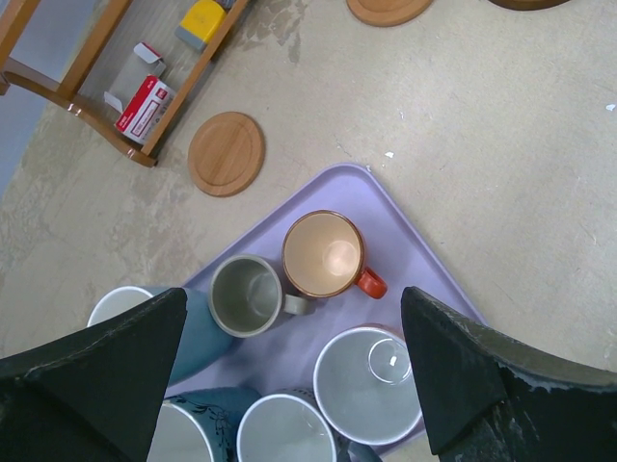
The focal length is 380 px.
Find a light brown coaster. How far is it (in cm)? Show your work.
Location: (228, 146)
Opposite edges: (206, 193), (245, 115)
Apparent size = √((245 - 206)² + (193 - 115)²) = 87 px
Actual size ≈ 8.9 cm
Depth = focal length · actual size / apparent size = 380 · 8.9 / 87 = 38.9 cm
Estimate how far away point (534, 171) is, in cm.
28.7
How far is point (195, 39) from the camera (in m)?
0.396
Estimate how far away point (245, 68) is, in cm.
39.8
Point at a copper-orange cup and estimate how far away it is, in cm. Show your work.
Location: (324, 247)
Opposite edges: (291, 282), (364, 245)
Apparent size = √((364 - 291)² + (282 - 245)²) = 82 px
Actual size ≈ 6.2 cm
Depth = focal length · actual size / apparent size = 380 · 6.2 / 82 = 28.7 cm
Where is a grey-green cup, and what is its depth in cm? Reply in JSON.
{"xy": [249, 300], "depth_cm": 34.4}
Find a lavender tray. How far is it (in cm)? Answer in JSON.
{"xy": [271, 361], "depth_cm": 33.9}
